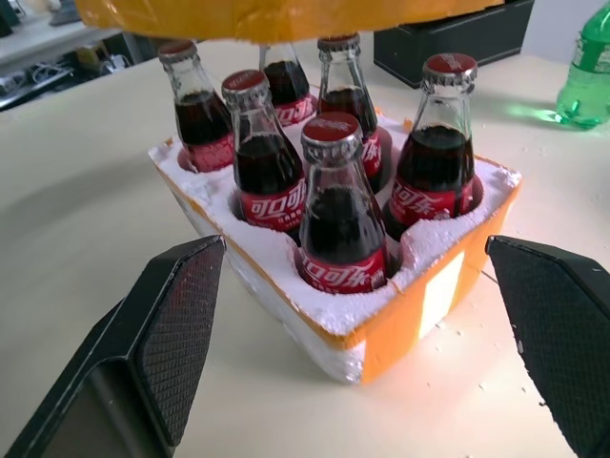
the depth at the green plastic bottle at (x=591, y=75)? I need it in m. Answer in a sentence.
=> From where the picture was taken, the green plastic bottle at (x=591, y=75) is about 0.398 m away.
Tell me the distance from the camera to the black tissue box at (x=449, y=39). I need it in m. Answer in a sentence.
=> The black tissue box at (x=449, y=39) lies at roughly 0.521 m from the camera.
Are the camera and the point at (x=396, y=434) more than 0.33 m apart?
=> No.
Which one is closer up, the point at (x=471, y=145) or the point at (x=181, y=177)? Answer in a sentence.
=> In the comparison between the point at (x=471, y=145) and the point at (x=181, y=177), the closer to the camera is the point at (x=471, y=145).
